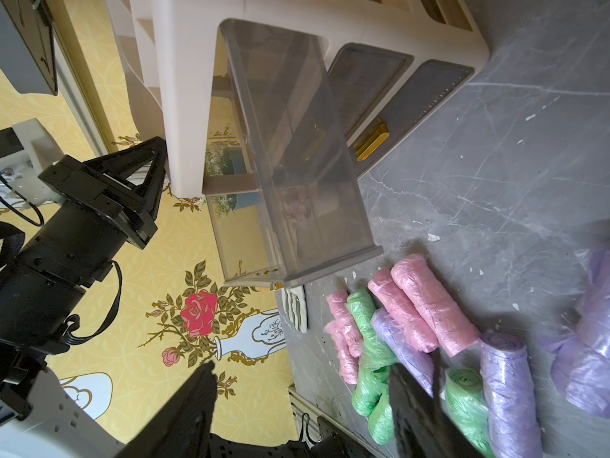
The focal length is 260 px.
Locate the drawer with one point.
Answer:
[289,158]

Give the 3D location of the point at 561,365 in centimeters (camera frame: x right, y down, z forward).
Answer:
(18.4, 9.2, 19.2)

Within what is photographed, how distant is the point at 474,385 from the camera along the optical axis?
259 millimetres

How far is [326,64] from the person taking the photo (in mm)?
153

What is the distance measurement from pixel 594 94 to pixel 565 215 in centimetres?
7.7

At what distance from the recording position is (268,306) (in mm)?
875

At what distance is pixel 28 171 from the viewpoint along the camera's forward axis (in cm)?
19.2

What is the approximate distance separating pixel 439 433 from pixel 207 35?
0.165m

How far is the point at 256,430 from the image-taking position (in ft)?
2.582

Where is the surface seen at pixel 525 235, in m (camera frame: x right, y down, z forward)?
(0.186, 0.005, 0.225)

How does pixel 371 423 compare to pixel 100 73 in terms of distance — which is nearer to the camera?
pixel 371 423

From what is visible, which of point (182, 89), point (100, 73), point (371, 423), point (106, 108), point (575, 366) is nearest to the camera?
point (182, 89)

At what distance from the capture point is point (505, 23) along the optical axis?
21.8cm

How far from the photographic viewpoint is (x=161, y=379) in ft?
2.348

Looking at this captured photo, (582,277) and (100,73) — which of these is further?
(100,73)

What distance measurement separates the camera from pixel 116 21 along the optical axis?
20.4 centimetres

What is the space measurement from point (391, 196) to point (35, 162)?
359 millimetres

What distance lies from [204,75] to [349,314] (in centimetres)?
38.0
